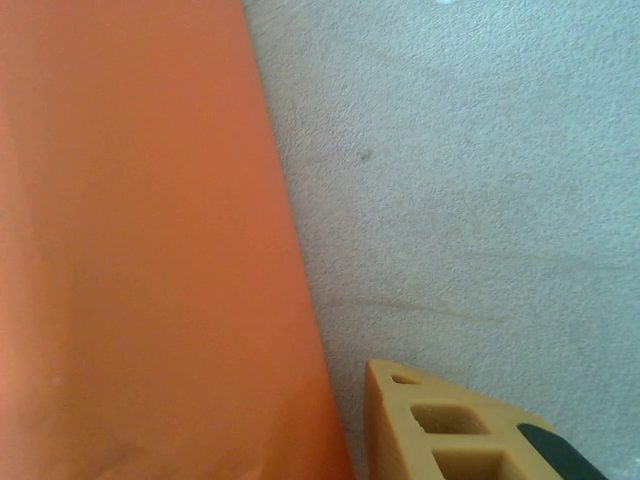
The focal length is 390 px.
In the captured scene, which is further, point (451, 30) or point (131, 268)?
point (451, 30)

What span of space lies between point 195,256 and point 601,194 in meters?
0.078

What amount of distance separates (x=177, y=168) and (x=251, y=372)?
3.5cm

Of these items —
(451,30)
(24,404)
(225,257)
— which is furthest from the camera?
(451,30)

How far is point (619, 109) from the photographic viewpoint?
0.250 ft

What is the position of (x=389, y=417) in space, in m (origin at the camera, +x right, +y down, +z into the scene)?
(0.012, 0.031, 0.067)

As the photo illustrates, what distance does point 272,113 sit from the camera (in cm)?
10.0

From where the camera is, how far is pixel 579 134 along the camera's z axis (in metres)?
0.078

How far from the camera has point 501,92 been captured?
0.272 feet

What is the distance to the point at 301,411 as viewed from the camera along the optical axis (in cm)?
7.1

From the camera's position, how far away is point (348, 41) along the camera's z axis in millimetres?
94

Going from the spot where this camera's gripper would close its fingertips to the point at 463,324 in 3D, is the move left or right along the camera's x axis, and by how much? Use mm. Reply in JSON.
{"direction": "right", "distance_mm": 31}

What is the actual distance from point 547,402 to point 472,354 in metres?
0.017

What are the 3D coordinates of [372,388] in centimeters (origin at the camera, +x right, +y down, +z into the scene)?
(1.1, 3.1, 8.2)

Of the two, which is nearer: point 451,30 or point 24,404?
point 24,404

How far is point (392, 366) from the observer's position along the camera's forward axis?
0.286 ft

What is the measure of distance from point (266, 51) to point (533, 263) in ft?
0.266

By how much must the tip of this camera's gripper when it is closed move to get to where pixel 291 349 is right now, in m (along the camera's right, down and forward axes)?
(-0.006, -0.013, -0.020)

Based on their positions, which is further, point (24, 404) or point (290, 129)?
point (290, 129)

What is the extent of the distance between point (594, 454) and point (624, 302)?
3.1 centimetres

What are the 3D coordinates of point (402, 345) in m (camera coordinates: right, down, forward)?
(0.020, 0.025, 0.091)

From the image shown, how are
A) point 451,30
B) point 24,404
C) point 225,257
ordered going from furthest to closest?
1. point 451,30
2. point 225,257
3. point 24,404

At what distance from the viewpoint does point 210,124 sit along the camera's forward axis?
72 millimetres

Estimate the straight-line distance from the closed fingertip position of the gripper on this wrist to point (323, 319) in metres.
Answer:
0.014

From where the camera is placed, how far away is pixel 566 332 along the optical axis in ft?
0.262

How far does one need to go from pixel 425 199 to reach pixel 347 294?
29 mm
